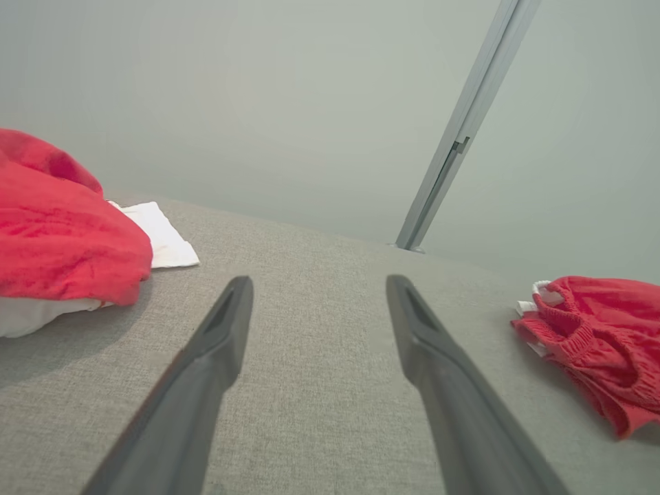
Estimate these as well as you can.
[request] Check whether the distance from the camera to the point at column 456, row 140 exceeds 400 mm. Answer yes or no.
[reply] yes
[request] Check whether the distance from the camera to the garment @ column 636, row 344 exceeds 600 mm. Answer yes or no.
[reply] no
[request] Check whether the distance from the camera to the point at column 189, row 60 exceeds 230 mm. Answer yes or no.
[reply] yes
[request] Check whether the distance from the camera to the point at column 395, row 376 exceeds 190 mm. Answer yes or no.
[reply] yes
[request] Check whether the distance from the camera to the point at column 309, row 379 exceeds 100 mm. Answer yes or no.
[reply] yes
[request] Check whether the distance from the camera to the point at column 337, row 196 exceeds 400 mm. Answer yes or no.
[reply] yes
